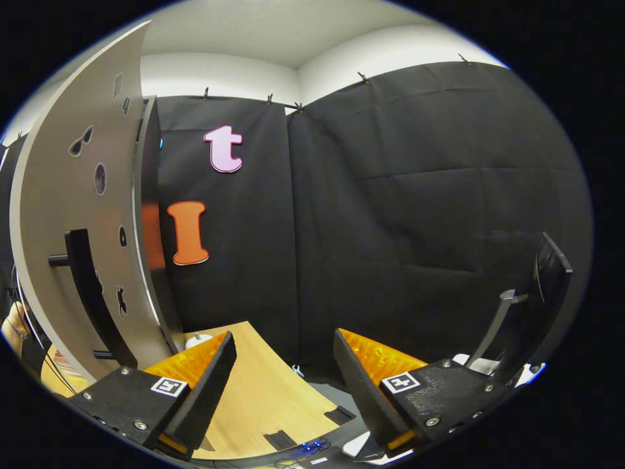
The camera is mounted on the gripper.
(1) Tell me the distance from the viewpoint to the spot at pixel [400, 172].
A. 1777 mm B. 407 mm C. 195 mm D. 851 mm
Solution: C. 195 mm
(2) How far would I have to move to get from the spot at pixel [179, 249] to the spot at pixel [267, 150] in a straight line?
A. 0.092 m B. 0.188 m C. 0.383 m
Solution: B. 0.188 m
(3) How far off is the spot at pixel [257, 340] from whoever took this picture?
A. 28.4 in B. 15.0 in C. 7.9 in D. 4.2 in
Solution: C. 7.9 in
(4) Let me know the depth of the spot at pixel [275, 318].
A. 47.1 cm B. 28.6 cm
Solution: B. 28.6 cm
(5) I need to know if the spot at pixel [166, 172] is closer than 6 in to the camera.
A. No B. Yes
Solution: A. No
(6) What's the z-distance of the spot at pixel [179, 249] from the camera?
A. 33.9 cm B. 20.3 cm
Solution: B. 20.3 cm
